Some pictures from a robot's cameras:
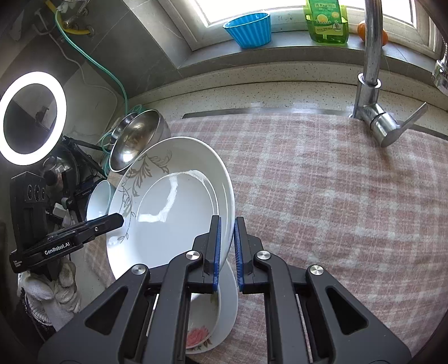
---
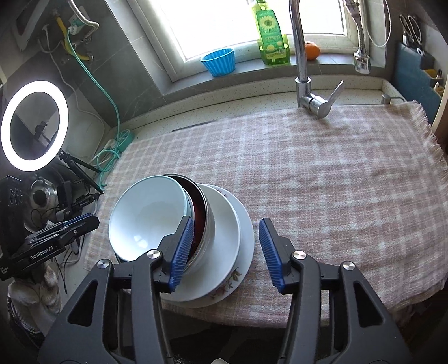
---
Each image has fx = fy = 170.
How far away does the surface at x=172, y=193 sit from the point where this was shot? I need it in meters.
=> Approx. 0.198 metres.
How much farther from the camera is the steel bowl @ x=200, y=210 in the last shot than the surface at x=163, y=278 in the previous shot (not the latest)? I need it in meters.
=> 0.116 metres.
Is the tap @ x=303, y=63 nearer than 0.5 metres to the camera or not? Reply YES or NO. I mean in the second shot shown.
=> YES.
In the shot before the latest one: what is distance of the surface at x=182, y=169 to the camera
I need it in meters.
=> Approx. 0.191 metres.
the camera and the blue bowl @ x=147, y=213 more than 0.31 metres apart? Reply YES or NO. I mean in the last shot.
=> NO.
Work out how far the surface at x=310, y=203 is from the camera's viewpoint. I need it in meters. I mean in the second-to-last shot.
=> Approx. 0.192 metres.
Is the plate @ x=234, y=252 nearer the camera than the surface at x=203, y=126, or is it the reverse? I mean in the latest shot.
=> The plate @ x=234, y=252.
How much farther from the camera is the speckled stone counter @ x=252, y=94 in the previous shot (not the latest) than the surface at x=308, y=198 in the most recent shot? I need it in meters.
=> 0.107 metres.
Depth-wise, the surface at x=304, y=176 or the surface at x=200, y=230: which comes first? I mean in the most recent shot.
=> The surface at x=200, y=230.
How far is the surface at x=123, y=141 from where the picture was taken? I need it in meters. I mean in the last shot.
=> Approx. 0.581 metres.
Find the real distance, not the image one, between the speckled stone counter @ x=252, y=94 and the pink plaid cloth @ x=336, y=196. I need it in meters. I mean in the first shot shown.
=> Approx. 0.291 metres.
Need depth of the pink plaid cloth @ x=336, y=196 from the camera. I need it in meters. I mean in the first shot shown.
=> Approx. 0.180 metres.
